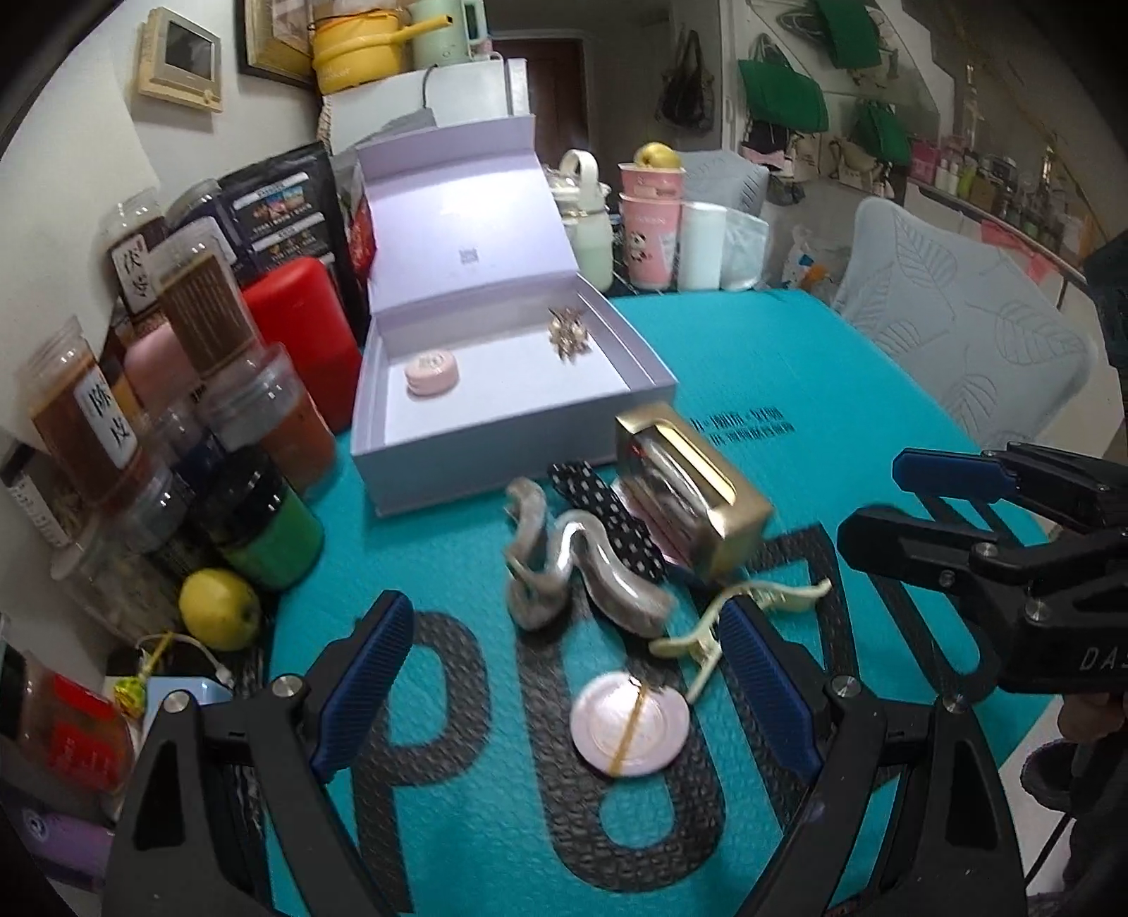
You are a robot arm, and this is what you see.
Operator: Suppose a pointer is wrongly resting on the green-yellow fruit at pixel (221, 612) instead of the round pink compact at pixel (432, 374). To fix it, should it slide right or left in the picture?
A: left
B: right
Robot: B
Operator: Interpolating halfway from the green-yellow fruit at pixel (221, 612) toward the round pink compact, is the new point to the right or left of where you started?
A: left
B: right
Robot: B
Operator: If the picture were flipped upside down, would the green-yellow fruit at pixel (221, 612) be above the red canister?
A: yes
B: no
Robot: A
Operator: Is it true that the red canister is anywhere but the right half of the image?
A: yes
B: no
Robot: A
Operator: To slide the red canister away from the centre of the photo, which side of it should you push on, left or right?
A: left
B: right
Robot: B
